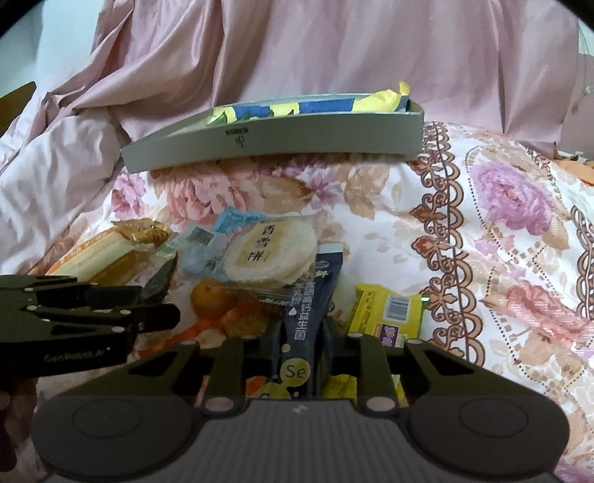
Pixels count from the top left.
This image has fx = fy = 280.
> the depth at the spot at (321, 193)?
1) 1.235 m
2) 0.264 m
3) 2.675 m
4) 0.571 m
2
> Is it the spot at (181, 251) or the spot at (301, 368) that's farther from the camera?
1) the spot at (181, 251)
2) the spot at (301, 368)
1
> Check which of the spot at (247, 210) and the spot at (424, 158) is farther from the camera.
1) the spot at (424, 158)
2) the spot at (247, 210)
2
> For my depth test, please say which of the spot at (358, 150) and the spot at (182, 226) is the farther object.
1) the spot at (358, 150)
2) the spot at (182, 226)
2
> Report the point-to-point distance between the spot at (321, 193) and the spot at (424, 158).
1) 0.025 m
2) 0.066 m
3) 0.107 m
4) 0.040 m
3
